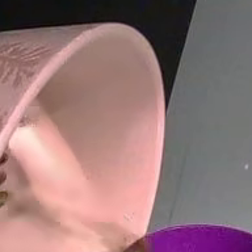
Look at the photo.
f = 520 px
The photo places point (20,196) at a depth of 24cm.
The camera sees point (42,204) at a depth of 24cm.
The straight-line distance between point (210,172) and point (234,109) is 10cm.
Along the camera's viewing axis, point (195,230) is 16cm out.
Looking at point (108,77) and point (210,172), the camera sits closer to point (108,77).
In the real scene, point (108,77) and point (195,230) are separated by 7cm, point to point.
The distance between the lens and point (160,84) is 21cm.
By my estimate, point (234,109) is 75cm from the camera.
